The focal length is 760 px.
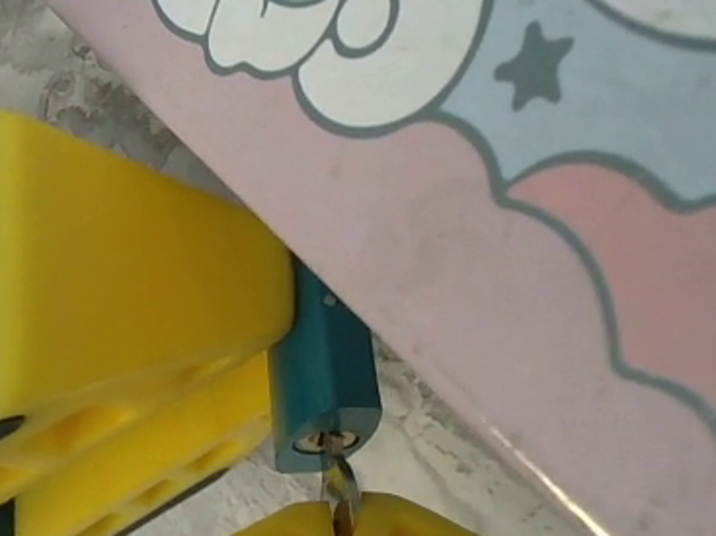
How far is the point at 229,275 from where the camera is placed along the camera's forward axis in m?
0.091

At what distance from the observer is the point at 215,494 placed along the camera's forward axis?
18.1cm

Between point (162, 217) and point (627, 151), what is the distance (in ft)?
0.183

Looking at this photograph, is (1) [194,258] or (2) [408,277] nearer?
(2) [408,277]

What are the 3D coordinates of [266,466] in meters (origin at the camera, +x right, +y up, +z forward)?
(-0.021, -0.045, 0.171)

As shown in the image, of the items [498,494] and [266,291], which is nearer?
[266,291]

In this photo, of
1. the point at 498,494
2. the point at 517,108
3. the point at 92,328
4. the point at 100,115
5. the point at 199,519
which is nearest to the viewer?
the point at 517,108

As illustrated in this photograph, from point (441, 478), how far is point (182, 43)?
9.1cm

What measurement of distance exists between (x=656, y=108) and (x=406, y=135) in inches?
0.77

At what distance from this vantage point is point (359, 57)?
0.064 m

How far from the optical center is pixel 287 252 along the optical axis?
98mm

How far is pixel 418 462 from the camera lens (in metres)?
0.144

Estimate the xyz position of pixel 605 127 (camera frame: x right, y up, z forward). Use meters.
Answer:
(0.016, 0.009, 0.049)

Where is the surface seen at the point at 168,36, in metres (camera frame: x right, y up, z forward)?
(-0.022, 0.027, 0.088)

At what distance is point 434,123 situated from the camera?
58 mm

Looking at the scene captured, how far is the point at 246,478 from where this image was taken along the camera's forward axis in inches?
6.88

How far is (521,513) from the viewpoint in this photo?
128 mm

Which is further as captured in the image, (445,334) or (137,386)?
(137,386)

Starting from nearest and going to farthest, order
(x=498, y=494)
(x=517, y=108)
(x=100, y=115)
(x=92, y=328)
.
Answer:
(x=517, y=108)
(x=92, y=328)
(x=498, y=494)
(x=100, y=115)

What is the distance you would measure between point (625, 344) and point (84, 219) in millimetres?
57

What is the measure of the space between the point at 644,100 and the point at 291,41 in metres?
0.035

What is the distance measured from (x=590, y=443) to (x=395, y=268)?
0.019 metres

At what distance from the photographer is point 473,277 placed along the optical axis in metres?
0.055
